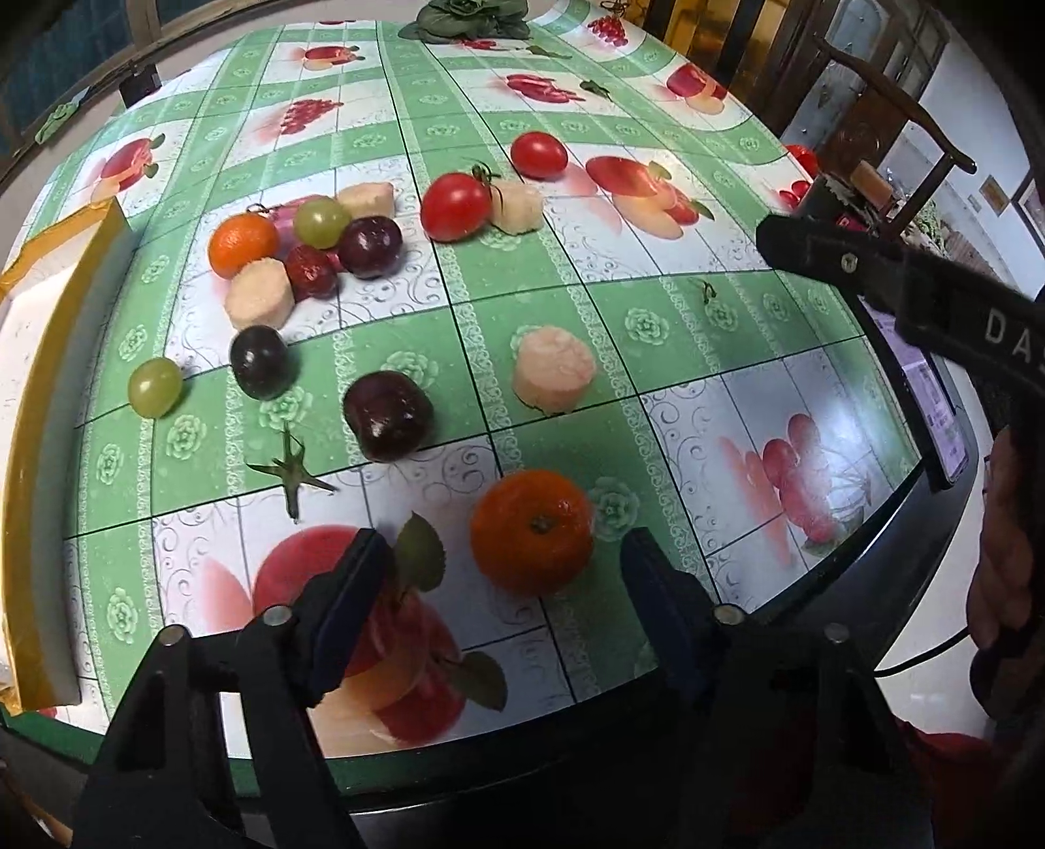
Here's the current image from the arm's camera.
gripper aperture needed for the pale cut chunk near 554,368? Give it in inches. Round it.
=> To fit around the pale cut chunk near 554,368, the fingers should spread 1 in.
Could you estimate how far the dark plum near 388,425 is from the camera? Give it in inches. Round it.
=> Seen from the camera, the dark plum near 388,425 lies at a depth of 5 in.
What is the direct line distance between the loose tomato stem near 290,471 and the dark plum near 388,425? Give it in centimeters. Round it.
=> The distance of the loose tomato stem near 290,471 from the dark plum near 388,425 is about 4 cm.
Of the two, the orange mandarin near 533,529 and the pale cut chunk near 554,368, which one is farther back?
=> Comparing the pale cut chunk near 554,368 and the orange mandarin near 533,529, the more distant object is the pale cut chunk.
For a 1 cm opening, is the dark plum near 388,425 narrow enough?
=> no
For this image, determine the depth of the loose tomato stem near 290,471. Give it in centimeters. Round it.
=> The loose tomato stem near 290,471 is at a depth of 13 cm.
